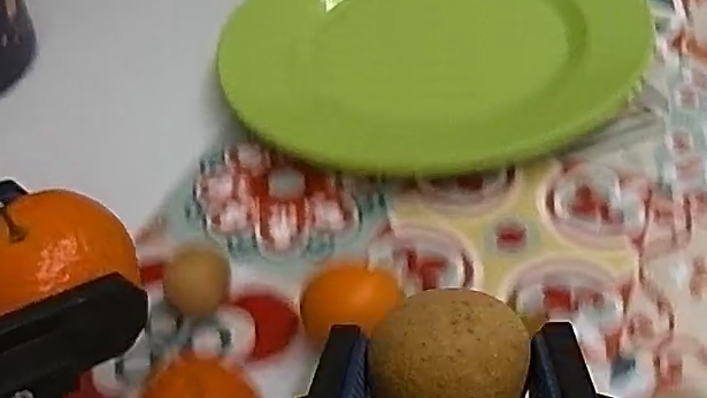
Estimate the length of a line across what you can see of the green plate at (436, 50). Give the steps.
Physical size ≈ 21.4 cm
Edges: (218, 49), (652, 49)
Size in pixels = 652 − 218 = 434 px
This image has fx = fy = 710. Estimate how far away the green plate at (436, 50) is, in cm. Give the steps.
Depth = focal length × physical size / size in pixels = 710 × 21.4 / 434 = 35.0 cm
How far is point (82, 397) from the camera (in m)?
0.22
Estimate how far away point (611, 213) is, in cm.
27.8
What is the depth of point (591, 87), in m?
0.31
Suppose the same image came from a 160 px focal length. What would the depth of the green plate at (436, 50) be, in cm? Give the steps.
Depth = focal length × physical size / size in pixels = 160 × 21.4 / 434 = 7.9 cm
